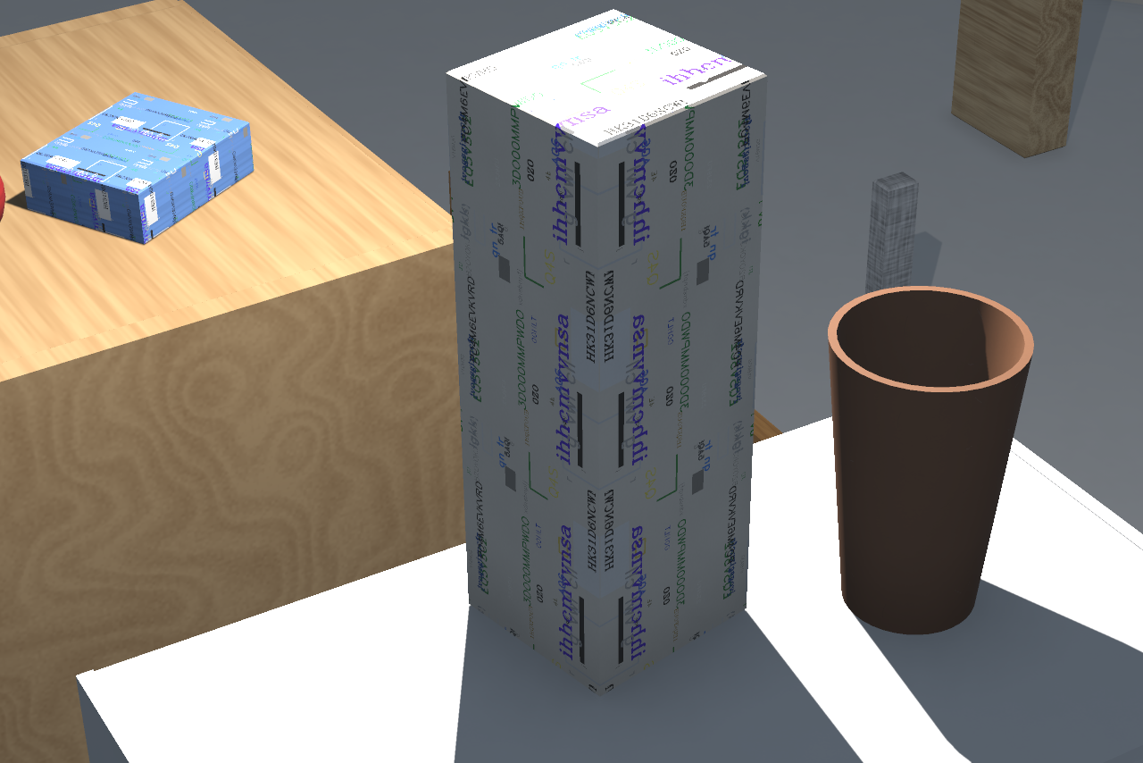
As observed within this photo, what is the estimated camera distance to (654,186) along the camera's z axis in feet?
2.25

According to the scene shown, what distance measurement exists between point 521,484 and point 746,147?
0.14 meters

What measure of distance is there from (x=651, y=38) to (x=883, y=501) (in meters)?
0.17

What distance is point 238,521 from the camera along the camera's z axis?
1143 mm

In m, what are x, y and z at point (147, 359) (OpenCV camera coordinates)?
(-0.198, -0.010, 1.069)

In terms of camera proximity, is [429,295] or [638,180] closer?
[638,180]

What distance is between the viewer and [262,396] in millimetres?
1115

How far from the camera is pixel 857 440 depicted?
2.500 ft

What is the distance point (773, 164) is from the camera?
3.98 metres

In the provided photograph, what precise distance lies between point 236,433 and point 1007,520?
418mm

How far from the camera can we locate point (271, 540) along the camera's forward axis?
45.66 inches

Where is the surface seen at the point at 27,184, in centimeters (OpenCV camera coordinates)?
(-27.6, -10.0, 116.1)

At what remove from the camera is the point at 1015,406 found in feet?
2.48

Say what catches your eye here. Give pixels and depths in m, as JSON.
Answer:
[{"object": "cup", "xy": [921, 448], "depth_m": 0.749}]

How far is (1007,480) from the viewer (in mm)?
879

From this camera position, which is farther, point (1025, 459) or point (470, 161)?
point (1025, 459)

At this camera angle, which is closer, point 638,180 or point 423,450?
point 638,180

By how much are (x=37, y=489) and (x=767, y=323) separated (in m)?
2.53
